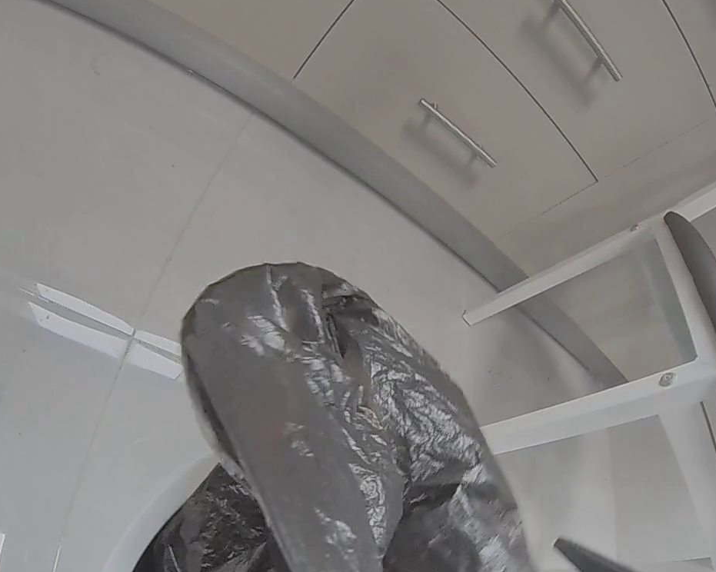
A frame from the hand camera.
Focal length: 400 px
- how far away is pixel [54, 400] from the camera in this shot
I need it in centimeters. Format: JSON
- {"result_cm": 31}
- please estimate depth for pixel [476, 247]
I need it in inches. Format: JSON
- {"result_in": 32}
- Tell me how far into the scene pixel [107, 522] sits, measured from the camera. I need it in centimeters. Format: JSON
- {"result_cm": 28}
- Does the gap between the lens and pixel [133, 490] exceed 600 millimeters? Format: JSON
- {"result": false}
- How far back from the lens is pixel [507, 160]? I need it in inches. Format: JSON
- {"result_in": 24}
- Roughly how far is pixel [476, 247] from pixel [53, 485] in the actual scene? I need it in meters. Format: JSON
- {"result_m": 0.79}
